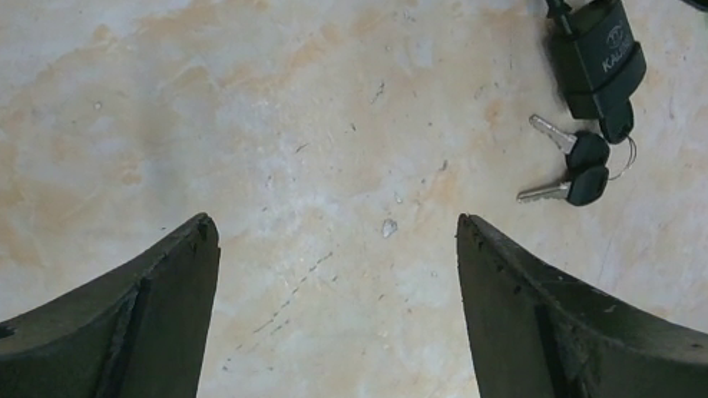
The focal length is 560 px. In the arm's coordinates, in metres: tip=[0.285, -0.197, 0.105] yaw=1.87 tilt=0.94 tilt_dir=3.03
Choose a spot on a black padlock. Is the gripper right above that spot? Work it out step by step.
Black padlock: at (596, 56)
Spot straight below the gripper: (235, 198)
Gap right in the picture ≈ 0.186 m
Gap up in the picture ≈ 0.066 m
Picture right, in the arm's axes = (cos(yaw), sin(yaw)) = (cos(1.87), sin(1.87)) = (-0.295, 0.956)
Picture up, in the arm's axes = (-sin(yaw), cos(yaw)) = (-0.956, -0.295)
Move = gap right × picture right + gap up × picture up = 0.186 × (-0.295, 0.956) + 0.066 × (-0.956, -0.295) = (-0.118, 0.158) m
Goal = tip + move = (0.285, -0.197) + (-0.118, 0.158) = (0.167, -0.039) m
Length of the move = √((-0.118)² + 0.158²) = 0.197 m
Lined up (within 0.02 m)? 0.197 ≥ 0.02, so no
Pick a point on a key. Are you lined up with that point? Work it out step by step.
Key: at (584, 185)
Spot straight below the gripper: (235, 198)
Gap right in the picture ≈ 0.207 m
Gap up in the picture ≈ -0.003 m
Picture right, in the arm's axes = (cos(yaw), sin(yaw)) = (cos(1.87), sin(1.87)) = (-0.295, 0.956)
Picture up, in the arm's axes = (-sin(yaw), cos(yaw)) = (-0.956, -0.295)
Move = gap right × picture right + gap up × picture up = 0.207 × (-0.295, 0.956) + (-0.003) × (-0.956, -0.295) = (-0.058, 0.199) m
Goal = tip + move = (0.285, -0.197) + (-0.058, 0.199) = (0.227, 0.002) m
Length of the move = √((-0.058)² + 0.199²) = 0.207 m
Lined up (within 0.02 m)? 0.207 ≥ 0.02, so no
